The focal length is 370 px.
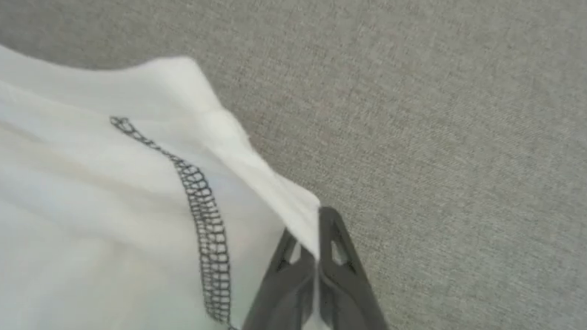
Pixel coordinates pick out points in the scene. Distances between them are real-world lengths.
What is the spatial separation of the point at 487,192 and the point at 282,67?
0.10 meters

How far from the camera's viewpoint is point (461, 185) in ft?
0.48

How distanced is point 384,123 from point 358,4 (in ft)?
0.18

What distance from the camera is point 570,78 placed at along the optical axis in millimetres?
164

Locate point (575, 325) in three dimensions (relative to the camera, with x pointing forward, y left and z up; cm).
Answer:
(14.2, -11.7, -6.7)

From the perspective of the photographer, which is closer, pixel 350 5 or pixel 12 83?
pixel 12 83

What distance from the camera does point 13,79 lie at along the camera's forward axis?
131 mm

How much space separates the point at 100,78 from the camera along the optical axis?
0.13m

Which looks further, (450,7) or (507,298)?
(450,7)

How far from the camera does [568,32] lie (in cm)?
16.9

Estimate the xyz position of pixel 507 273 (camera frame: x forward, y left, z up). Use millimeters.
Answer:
(142, -86, -44)

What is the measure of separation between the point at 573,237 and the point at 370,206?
0.295 ft

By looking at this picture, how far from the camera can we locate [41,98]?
128mm

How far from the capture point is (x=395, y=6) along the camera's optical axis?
160 mm

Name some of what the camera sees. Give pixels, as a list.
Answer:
- fabric (50,249)

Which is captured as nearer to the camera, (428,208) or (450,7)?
(428,208)

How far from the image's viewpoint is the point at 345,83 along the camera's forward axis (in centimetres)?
15.0

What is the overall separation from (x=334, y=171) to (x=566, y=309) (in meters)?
0.11
